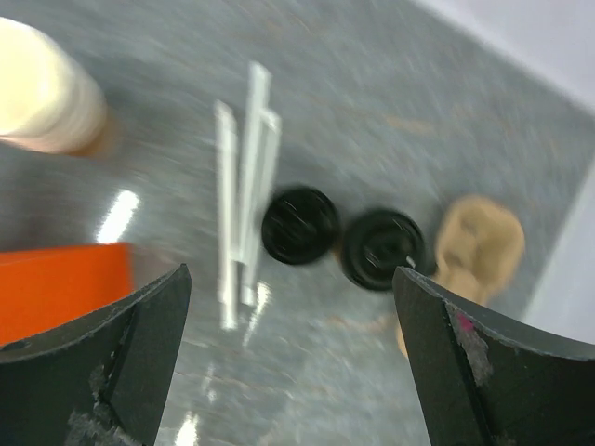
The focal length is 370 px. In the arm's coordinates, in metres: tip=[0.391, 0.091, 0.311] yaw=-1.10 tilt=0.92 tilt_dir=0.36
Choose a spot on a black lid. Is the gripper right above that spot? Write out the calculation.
Black lid: at (300, 222)
Spot straight below the gripper: (259, 252)
Offset right in the picture ≈ 0.046 m
Offset up in the picture ≈ 0.034 m
Picture right, in the arm's axes = (cos(yaw), sin(yaw)) = (cos(-1.10), sin(-1.10)) = (0.454, -0.891)
Picture up, in the arm's axes = (-sin(yaw), cos(yaw)) = (0.891, 0.454)
Move = offset right * picture right + offset up * picture up = 0.046 * (0.454, -0.891) + 0.034 * (0.891, 0.454) = (0.051, -0.026) m
Target = tip + move = (0.391, 0.091) + (0.051, -0.026) = (0.442, 0.065) m
Length of the move = sqrt(0.051^2 + (-0.026)^2) = 0.057 m
Lined up (within 0.02 m)? 0.057 >= 0.02, so no
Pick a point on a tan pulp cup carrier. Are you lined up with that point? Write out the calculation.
Tan pulp cup carrier: at (480, 245)
Spot straight below the gripper: (259, 252)
Offset right in the picture ≈ 0.293 m
Offset up in the picture ≈ 0.003 m
Picture right, in the arm's axes = (cos(yaw), sin(yaw)) = (cos(-1.10), sin(-1.10)) = (0.454, -0.891)
Picture up, in the arm's axes = (-sin(yaw), cos(yaw)) = (0.891, 0.454)
Move = offset right * picture right + offset up * picture up = 0.293 * (0.454, -0.891) + 0.003 * (0.891, 0.454) = (0.136, -0.260) m
Target = tip + move = (0.391, 0.091) + (0.136, -0.260) = (0.527, -0.169) m
Length of the move = sqrt(0.136^2 + (-0.260)^2) = 0.293 m
Lined up (within 0.02 m)? 0.293 >= 0.02, so no
